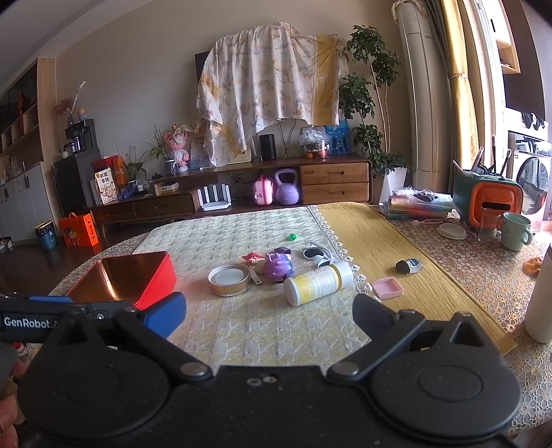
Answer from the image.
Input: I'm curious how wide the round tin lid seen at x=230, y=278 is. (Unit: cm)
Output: Roughly 7.5 centimetres.
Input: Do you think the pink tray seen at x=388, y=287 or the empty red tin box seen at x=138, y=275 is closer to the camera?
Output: The pink tray.
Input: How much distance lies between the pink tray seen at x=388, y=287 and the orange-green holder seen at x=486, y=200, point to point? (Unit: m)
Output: Roughly 0.394 metres.
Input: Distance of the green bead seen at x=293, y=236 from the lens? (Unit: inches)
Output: Roughly 23.7 inches.
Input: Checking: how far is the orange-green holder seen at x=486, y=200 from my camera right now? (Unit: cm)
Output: Roughly 47.2 centimetres.
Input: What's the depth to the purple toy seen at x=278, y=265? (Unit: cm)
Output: Roughly 42.8 centimetres.
